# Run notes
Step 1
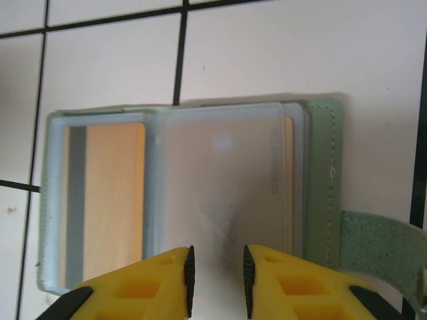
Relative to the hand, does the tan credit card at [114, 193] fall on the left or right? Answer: left
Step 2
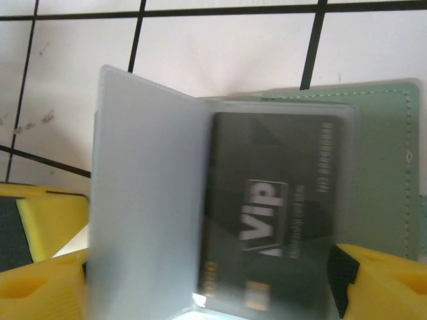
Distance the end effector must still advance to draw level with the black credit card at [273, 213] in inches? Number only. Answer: 0.8
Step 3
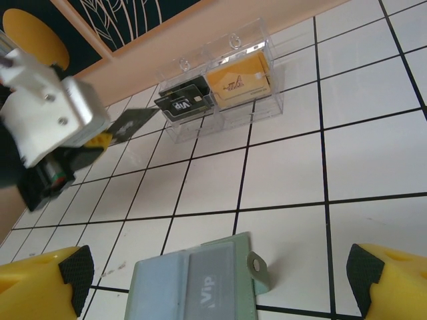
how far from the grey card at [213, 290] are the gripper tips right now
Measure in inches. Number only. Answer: 7.5
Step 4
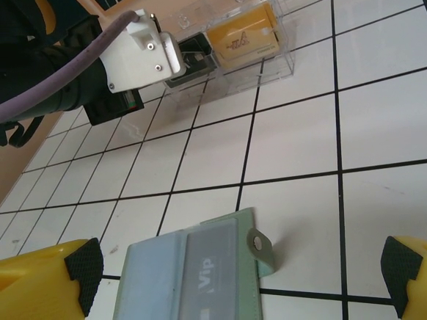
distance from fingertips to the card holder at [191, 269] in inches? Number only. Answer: 7.7
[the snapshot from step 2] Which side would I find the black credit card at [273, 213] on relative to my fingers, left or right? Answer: right
